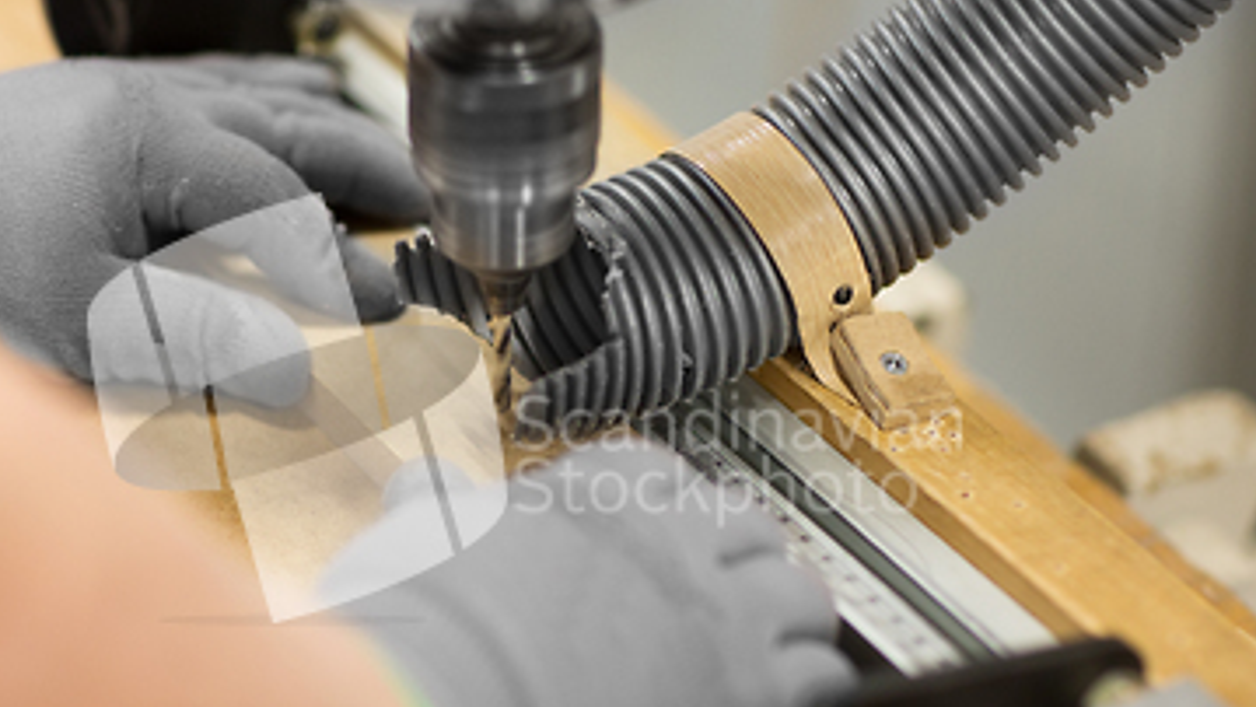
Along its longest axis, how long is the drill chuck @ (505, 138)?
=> 8.2 centimetres.
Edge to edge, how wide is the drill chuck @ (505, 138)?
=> 5.2 centimetres.
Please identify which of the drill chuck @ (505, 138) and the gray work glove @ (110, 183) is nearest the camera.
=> The drill chuck.
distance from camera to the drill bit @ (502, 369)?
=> 72.4 centimetres.
